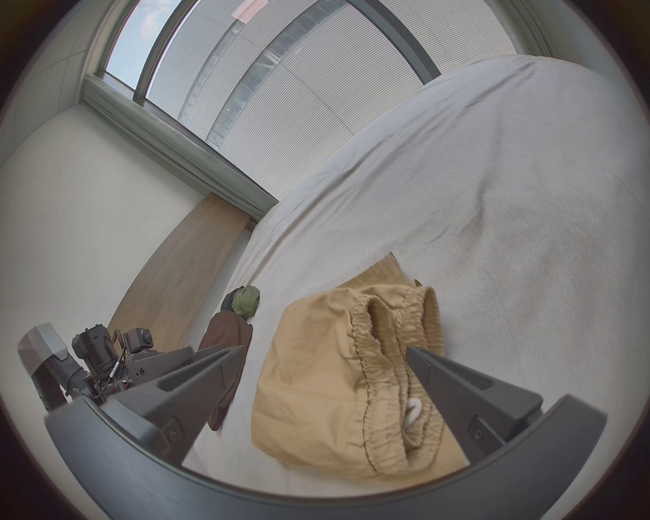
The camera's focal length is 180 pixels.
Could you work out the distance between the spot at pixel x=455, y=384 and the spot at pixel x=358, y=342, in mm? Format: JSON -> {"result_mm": 114}
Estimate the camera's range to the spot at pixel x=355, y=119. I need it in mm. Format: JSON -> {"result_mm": 916}
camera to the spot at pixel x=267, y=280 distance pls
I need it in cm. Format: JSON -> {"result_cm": 53.1}
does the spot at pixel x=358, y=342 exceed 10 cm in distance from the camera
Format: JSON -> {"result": true}
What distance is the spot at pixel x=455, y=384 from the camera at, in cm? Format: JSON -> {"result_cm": 4.7}
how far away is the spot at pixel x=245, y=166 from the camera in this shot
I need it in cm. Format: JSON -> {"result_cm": 118.2}
